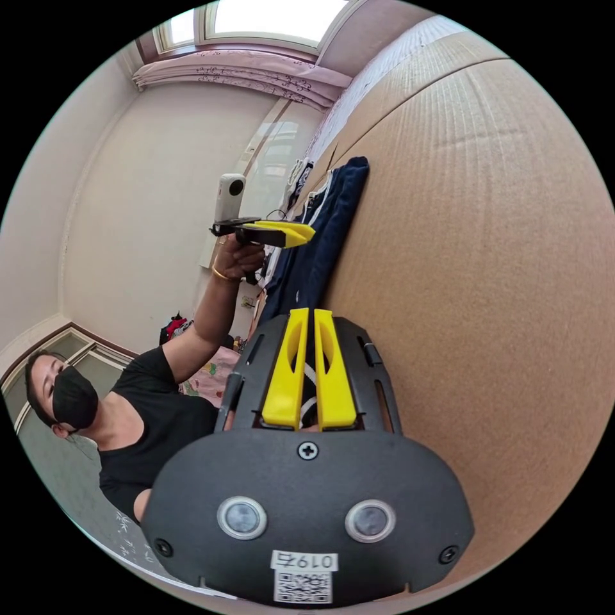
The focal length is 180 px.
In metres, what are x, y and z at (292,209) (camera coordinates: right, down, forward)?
(-0.127, -0.769, 1.231)

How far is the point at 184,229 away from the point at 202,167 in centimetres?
82.1

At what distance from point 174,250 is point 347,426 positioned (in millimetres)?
2531

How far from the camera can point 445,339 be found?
9.5cm

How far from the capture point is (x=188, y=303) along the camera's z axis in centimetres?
198.8

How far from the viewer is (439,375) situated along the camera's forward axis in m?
0.09

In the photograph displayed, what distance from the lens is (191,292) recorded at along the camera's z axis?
1970mm

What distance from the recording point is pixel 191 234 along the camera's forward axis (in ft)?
5.87

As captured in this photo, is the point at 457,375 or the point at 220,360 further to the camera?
the point at 220,360

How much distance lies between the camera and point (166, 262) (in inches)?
70.30

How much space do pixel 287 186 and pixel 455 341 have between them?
146.9 cm

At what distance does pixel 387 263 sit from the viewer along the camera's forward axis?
169 mm

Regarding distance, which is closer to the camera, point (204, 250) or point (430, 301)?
point (430, 301)

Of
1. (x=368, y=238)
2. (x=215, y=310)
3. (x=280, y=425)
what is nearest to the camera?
(x=280, y=425)

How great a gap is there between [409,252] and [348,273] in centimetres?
10.2

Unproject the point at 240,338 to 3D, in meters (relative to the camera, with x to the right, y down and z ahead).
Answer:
(-0.841, 0.323, 2.094)

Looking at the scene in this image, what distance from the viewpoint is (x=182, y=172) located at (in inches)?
59.29

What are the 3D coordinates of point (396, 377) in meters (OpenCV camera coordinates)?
(0.068, 0.050, 0.125)

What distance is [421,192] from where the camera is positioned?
5.30 inches

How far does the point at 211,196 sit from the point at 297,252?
2.07m

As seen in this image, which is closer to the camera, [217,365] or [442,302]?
[442,302]

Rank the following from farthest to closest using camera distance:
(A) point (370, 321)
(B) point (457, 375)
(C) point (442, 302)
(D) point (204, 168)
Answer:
1. (D) point (204, 168)
2. (A) point (370, 321)
3. (C) point (442, 302)
4. (B) point (457, 375)

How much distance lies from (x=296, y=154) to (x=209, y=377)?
8.871 feet
